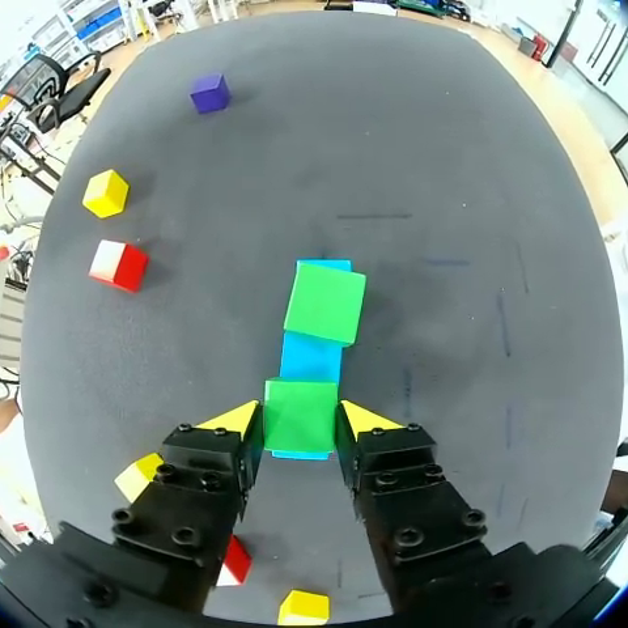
> A graduated filter darkens the photo progressively toward its bottom edge. Which of the blue cube at 212,97 or the red cube at 119,264 gets darkened more?
the red cube
> A robot must reject the incorrect claim about distance to the camera. Which does it reject: the blue cube at 212,97 is nearer or the green cube at 325,301 is nearer?
the blue cube is nearer
> Seen from the camera, which direction should I sweep my arm to get from the blue cube at 212,97 over to the green cube at 325,301: left or right?
right
> In a mirrored copy of this image, which would be further left, the yellow cube at 107,190 or the blue cube at 212,97?
the blue cube
> Applying a synthetic depth-of-field filter focused right near the lens, which would lose more detail, the green cube at 325,301 or the yellow cube at 107,190?
the yellow cube
> Is the yellow cube at 107,190 less or more of a hazard to an arm working on the right side of the view than to one on the left?
less
